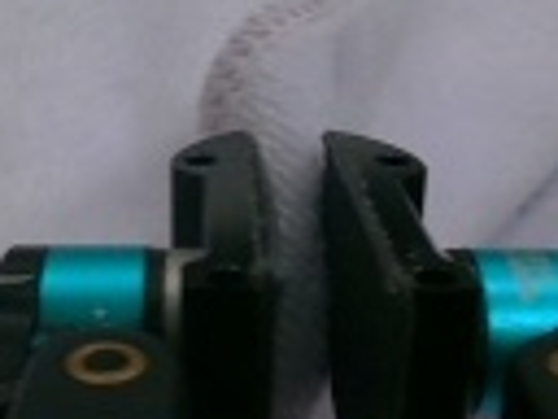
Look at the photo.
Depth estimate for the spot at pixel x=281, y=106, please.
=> 120 mm.
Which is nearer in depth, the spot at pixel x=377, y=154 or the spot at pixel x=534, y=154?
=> The spot at pixel x=377, y=154.
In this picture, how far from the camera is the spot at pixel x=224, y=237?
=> 87 mm.
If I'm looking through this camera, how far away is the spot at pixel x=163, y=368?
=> 70 mm.
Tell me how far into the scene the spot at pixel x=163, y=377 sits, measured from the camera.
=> 69 mm.
